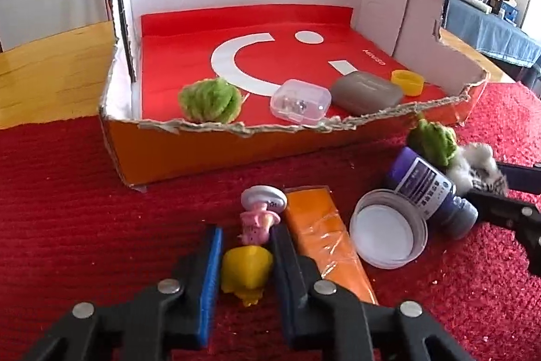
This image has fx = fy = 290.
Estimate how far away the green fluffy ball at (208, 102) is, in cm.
16.4
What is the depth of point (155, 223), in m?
0.127
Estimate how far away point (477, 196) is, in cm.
12.7
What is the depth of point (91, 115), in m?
0.183
